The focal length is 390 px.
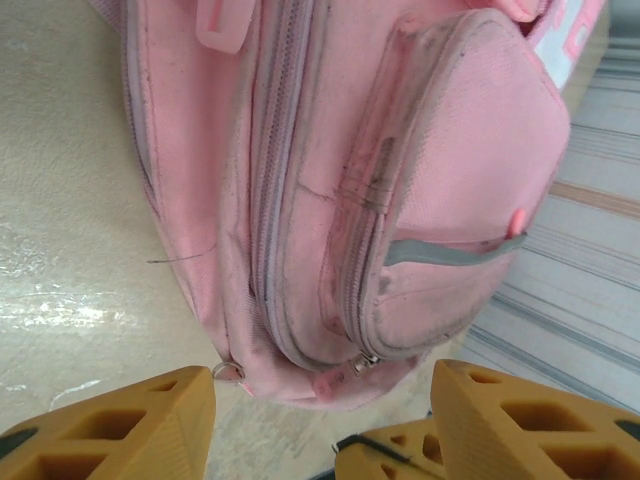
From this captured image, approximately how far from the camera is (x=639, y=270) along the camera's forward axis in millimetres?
606

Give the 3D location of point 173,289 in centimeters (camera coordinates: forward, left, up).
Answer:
(20.2, 7.4, -2.7)

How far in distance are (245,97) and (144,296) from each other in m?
0.119

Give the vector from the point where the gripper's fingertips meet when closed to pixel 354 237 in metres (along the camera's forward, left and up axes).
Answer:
(0.043, -0.013, 0.034)

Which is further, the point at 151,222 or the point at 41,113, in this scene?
the point at 151,222

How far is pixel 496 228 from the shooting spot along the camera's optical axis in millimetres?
213

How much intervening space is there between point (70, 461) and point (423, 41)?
0.144 meters

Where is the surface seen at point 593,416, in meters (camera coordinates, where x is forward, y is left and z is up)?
(0.065, -0.047, -0.030)

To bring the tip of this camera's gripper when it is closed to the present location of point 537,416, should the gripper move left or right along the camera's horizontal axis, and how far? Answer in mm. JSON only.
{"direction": "right", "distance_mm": 41}

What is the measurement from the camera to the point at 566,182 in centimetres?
68.8

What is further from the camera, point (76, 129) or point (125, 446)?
point (76, 129)

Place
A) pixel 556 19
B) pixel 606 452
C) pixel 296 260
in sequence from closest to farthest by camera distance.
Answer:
pixel 606 452 → pixel 296 260 → pixel 556 19

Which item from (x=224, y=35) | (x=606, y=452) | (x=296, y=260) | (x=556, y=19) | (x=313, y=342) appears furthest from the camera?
(x=556, y=19)

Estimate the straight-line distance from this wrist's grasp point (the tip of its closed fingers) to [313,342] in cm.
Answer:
7.4

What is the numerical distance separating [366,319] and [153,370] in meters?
0.134

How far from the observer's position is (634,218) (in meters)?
0.622

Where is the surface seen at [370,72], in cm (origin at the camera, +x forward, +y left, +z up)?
(13.1, -1.8, 5.6)

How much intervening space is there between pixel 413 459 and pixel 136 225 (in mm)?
147

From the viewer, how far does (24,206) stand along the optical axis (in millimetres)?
141

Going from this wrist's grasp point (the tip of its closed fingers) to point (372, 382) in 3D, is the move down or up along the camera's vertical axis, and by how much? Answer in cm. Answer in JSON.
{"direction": "down", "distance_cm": 3.9}

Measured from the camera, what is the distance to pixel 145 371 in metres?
0.209

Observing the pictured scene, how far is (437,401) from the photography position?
0.302ft

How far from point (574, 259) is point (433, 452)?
0.649 metres

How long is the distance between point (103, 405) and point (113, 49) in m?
0.128

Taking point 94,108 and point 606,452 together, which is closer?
point 606,452

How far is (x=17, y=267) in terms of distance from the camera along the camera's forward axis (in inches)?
5.78

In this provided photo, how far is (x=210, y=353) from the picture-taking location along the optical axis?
23.9cm
